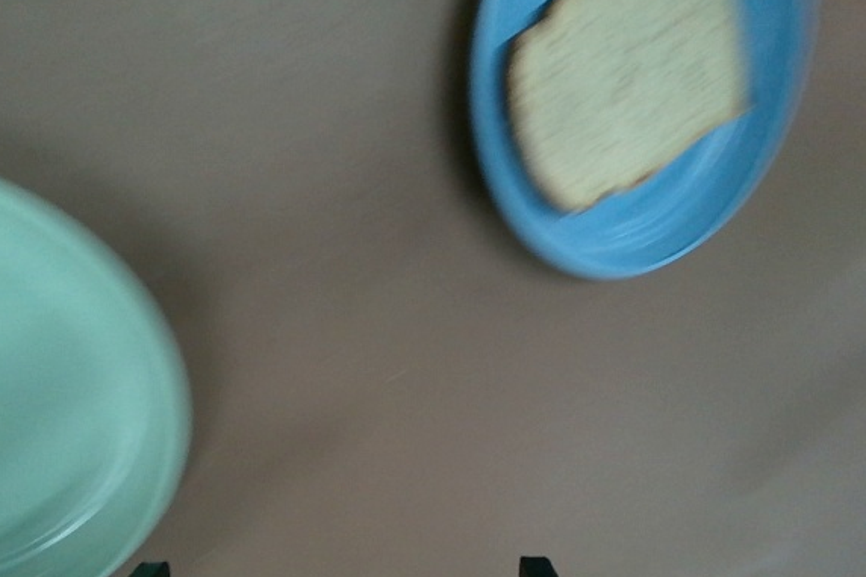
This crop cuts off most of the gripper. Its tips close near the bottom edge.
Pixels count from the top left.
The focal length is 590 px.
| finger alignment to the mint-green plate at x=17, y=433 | left 14.1 cm, up 2.1 cm |
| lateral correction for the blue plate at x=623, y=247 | right |
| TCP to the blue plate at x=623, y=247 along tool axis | 16.6 cm |
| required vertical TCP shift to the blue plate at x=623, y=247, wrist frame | up 10.4 cm |
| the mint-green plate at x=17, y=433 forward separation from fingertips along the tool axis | 7.6 cm |
